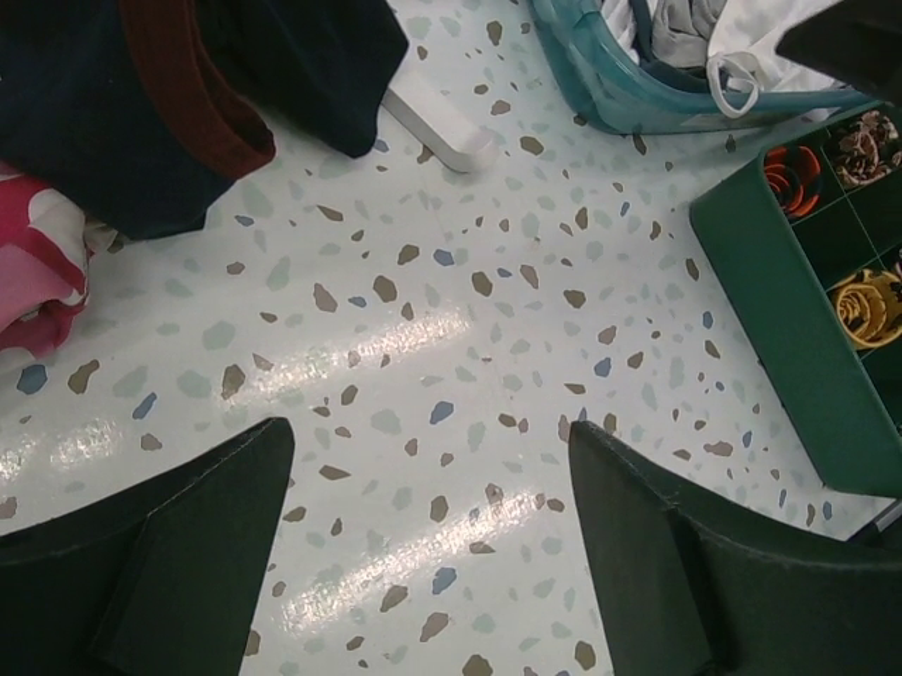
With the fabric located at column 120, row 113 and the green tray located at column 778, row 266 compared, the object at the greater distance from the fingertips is the green tray.
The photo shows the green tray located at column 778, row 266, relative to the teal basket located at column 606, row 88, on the right.
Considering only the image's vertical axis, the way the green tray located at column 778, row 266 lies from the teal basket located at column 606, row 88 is down.
